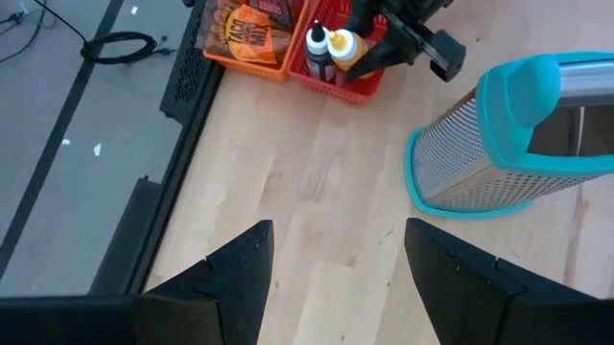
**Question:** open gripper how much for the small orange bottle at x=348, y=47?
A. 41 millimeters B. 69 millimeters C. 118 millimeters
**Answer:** A

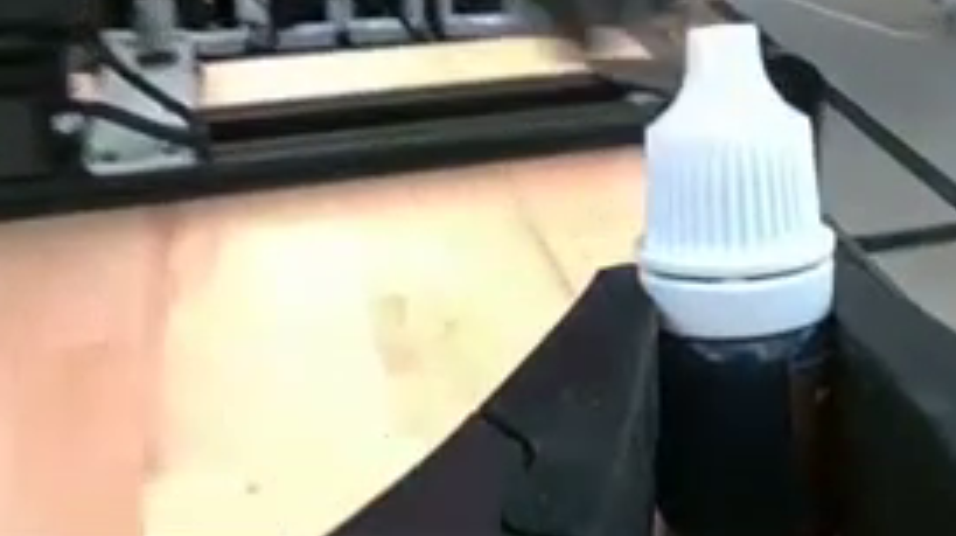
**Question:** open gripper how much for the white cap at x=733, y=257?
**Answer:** 14 millimeters.

